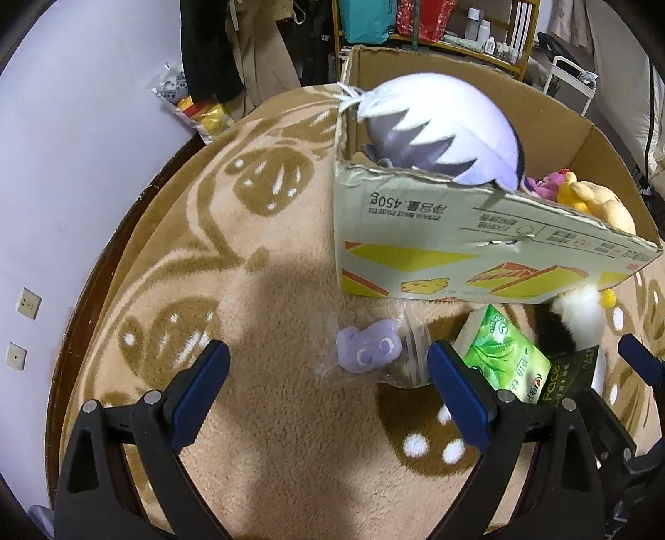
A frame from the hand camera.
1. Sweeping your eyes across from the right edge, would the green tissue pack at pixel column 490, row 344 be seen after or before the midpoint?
Before
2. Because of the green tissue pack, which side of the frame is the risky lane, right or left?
Right
